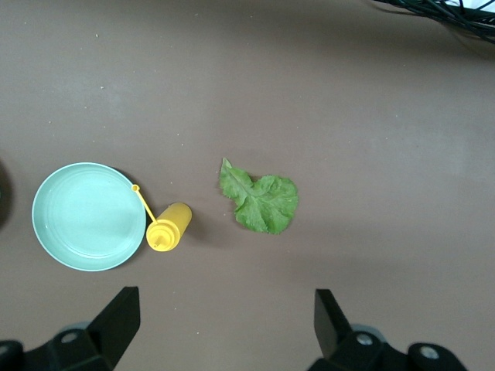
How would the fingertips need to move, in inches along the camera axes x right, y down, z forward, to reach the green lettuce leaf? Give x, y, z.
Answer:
[1.7, -1.3, 15.7]
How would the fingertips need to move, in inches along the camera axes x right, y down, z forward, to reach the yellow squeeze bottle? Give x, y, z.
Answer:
[-4.1, 0.0, 9.7]
